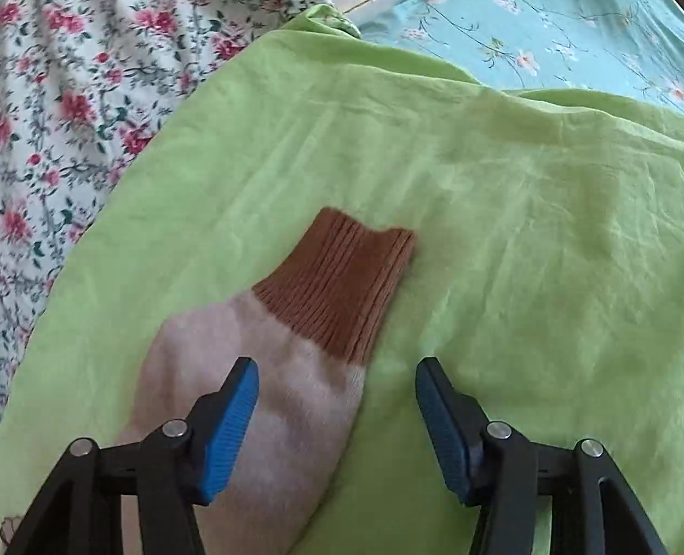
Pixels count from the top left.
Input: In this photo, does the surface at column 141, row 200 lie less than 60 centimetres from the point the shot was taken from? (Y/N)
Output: Y
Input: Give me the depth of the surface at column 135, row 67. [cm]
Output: 28.5 centimetres
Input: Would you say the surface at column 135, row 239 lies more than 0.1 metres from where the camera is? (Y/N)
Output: Y
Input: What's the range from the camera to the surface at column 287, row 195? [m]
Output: 0.251 metres
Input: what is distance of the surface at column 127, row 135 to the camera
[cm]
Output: 31.5 centimetres
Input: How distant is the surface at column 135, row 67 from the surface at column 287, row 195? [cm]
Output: 27.7 centimetres
